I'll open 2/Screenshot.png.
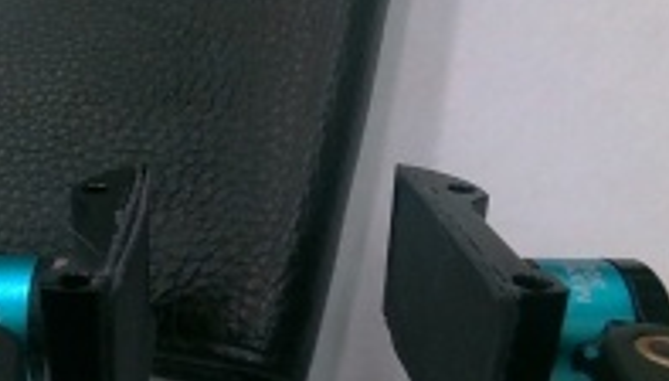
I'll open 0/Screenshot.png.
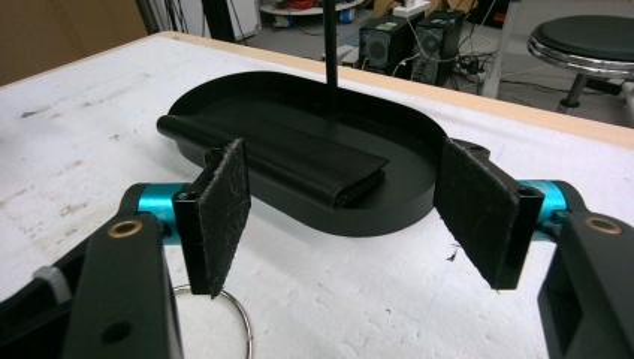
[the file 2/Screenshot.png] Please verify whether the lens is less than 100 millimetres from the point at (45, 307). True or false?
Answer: true
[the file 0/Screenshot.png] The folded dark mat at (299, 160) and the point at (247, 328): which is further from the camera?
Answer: the folded dark mat at (299, 160)
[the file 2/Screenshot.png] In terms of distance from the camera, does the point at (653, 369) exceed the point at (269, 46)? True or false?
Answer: false
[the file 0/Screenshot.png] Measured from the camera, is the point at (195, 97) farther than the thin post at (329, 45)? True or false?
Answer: true
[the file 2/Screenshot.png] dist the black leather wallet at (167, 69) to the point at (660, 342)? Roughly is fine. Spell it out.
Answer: ninety-four millimetres
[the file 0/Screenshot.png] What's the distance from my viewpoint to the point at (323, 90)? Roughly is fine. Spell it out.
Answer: three hundred sixty-three millimetres
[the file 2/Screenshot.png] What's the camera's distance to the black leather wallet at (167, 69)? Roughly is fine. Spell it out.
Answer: one hundred thirty-six millimetres
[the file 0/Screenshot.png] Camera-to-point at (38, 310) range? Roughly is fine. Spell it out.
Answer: sixty-two millimetres
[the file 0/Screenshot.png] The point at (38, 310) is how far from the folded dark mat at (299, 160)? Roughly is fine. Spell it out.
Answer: one hundred seventy-nine millimetres
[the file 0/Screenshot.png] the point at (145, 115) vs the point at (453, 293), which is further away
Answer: the point at (145, 115)
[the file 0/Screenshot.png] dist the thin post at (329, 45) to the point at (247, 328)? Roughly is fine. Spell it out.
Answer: two hundred fifty millimetres
